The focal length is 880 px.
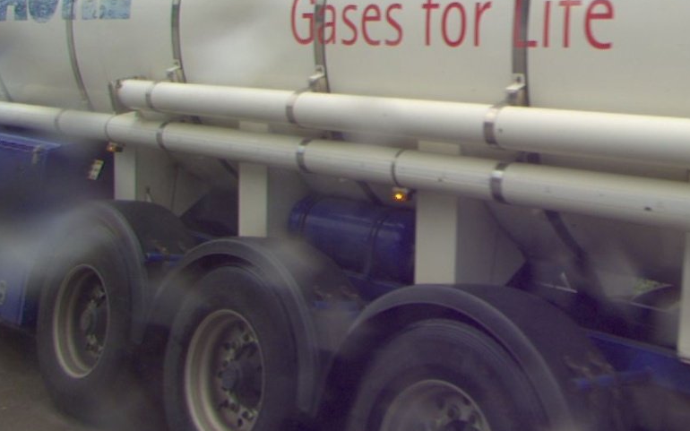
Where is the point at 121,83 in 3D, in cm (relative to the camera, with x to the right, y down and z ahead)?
(-121, -71, 528)

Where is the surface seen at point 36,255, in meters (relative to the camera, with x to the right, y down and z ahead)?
(-1.81, 0.23, 5.83)

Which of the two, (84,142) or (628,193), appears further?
(84,142)

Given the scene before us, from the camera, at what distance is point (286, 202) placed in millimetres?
4522

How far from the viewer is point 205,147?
4.71 metres

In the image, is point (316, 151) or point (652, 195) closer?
point (652, 195)

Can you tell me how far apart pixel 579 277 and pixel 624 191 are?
188 centimetres

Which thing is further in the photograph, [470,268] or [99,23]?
[99,23]

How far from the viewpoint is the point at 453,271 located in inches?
143

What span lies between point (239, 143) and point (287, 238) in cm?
51

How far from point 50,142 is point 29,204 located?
0.39m

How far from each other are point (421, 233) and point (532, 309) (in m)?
1.36

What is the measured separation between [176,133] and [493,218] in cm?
202

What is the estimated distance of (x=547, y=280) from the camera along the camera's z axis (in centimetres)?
496

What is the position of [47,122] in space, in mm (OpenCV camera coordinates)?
(-1840, -580, 6099)

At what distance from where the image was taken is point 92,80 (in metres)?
5.72

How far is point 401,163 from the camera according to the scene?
12.1 ft

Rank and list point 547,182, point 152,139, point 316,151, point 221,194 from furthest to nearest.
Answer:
point 221,194 → point 152,139 → point 316,151 → point 547,182

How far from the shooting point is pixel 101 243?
533cm

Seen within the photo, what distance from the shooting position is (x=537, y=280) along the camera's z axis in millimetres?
5066

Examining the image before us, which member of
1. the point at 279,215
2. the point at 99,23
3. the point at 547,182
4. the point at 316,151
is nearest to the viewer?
the point at 547,182

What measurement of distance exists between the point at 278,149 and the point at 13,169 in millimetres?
2498

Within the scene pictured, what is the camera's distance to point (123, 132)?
536 cm
